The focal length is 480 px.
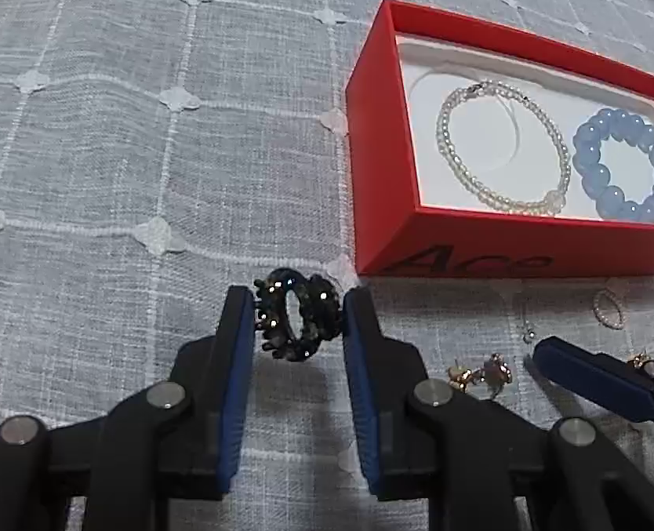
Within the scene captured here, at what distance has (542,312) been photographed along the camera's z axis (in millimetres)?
198

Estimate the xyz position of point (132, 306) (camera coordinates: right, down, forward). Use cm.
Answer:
(-6.5, 1.5, 15.5)

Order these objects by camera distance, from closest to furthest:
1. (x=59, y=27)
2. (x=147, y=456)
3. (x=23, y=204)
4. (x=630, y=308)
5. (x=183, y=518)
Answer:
(x=147, y=456) → (x=183, y=518) → (x=23, y=204) → (x=59, y=27) → (x=630, y=308)

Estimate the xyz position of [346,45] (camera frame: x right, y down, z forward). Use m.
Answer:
(0.011, -0.110, 0.226)

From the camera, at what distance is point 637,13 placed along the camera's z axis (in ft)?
1.150

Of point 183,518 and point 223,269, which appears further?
point 223,269

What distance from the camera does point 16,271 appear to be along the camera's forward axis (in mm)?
147

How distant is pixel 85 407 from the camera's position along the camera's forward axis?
0.139 meters

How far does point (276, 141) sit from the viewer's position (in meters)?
0.196

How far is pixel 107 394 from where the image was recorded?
143mm

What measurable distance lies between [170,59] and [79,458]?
0.183m

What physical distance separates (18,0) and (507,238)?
0.262 meters

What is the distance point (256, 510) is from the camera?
0.465 feet

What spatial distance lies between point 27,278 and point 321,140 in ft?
0.430

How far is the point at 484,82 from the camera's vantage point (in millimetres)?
188

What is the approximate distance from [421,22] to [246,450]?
17.1cm

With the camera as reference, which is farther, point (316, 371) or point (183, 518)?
point (316, 371)

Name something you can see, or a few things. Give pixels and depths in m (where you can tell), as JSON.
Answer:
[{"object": "bedspread", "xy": [3, 81], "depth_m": 0.171}, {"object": "dark beaded bracelet", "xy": [297, 325]}]
